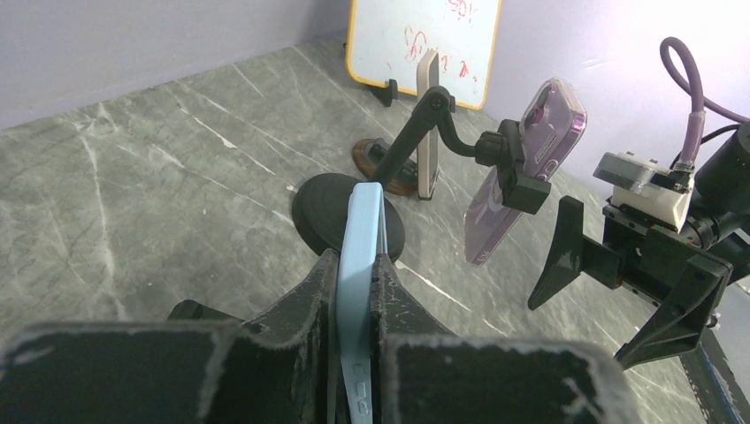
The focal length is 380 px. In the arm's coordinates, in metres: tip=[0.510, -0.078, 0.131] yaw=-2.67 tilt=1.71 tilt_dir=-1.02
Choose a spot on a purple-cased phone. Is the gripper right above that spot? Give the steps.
Purple-cased phone: pixel (553, 119)
Spot straight below the gripper: (358, 258)
Offset right in the image ≈ 0.112 m
Offset up in the image ≈ 0.130 m
Image right, in the arm's axes = (cos(yaw), sin(yaw)) = (cos(-2.67), sin(-2.67)) = (-0.891, -0.454)
Image up, in the arm's axes = (-sin(yaw), cos(yaw)) = (0.454, -0.891)
Move = offset right * image right + offset up * image up = 0.112 * (-0.891, -0.454) + 0.130 * (0.454, -0.891) = (-0.041, -0.167) m
Goal = tip + move = (0.510, -0.078) + (-0.041, -0.167) = (0.469, -0.245) m
Length of the move = sqrt((-0.041)^2 + (-0.167)^2) = 0.172 m
Lined up (within 0.02 m)? 0.172 >= 0.02, so no
